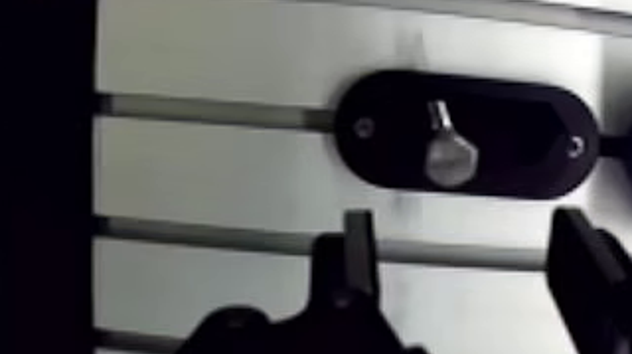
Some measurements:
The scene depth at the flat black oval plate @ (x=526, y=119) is 281 millimeters.
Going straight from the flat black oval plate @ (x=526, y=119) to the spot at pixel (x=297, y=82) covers 89 millimeters.
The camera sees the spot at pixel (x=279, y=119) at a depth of 300 millimeters.
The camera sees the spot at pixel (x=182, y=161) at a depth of 296 millimeters.
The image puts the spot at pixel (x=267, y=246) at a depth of 307 millimeters.
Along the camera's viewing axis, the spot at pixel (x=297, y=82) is 289 millimeters out.
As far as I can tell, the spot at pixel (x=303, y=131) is 293 millimeters from the camera.
